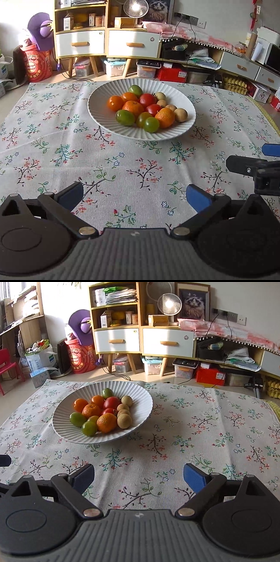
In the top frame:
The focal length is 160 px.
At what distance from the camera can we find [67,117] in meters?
0.311

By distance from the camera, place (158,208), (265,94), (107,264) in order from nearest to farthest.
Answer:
(107,264) < (158,208) < (265,94)

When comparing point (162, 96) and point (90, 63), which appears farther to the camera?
point (90, 63)

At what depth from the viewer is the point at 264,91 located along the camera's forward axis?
1279 mm

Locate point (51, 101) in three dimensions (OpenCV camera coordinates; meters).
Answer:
(-0.217, -0.097, 0.347)

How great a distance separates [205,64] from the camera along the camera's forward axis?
110.6 cm

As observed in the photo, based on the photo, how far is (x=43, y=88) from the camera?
39.7cm

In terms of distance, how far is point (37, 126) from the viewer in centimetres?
28.6

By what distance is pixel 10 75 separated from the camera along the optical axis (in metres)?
1.030

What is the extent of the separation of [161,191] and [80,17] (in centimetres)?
130.1

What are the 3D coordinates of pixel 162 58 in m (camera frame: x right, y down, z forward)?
(0.173, -0.619, 1.101)

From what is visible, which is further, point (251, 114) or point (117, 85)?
point (251, 114)

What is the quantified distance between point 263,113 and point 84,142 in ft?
1.944

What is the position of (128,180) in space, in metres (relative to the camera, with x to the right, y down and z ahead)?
(-0.017, 0.060, 0.232)

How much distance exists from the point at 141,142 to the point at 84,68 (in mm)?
1116

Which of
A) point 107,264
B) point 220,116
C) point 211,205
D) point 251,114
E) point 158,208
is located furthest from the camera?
point 251,114

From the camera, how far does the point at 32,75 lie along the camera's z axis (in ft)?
3.445

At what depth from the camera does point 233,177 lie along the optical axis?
0.813 ft

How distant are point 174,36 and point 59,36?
82.4 centimetres

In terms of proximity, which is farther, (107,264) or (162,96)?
(162,96)

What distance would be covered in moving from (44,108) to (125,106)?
201mm

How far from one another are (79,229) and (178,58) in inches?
50.20

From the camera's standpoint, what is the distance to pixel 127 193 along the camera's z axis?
0.218 metres
